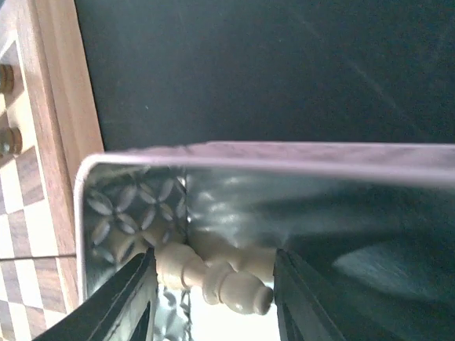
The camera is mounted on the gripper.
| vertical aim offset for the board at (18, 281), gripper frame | Down by 80mm |
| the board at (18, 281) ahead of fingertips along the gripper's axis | 66mm |
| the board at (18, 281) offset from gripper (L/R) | Left by 124mm |
